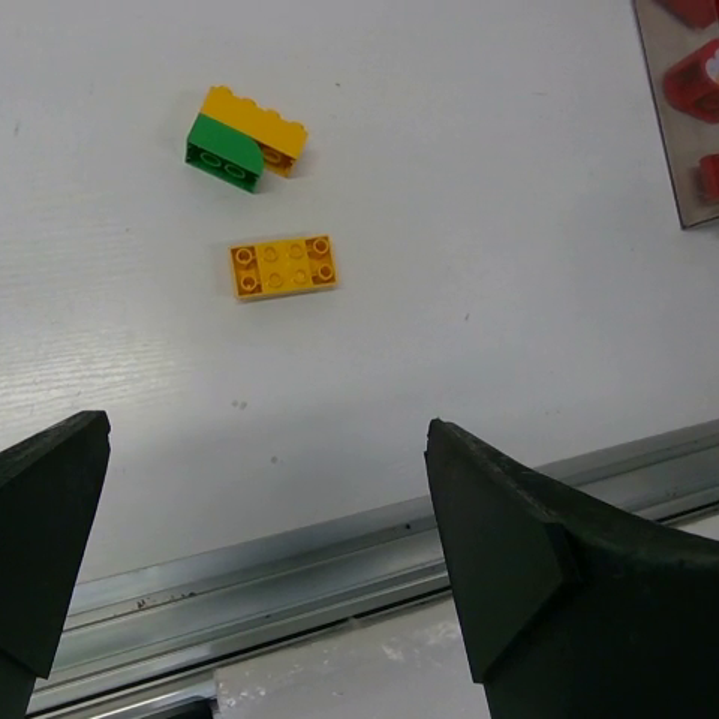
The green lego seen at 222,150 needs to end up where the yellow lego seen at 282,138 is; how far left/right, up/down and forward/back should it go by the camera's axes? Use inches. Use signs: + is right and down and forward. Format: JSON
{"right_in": 1.4, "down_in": -0.4, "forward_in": 0.3}
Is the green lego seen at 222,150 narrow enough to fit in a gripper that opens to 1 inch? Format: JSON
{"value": false}
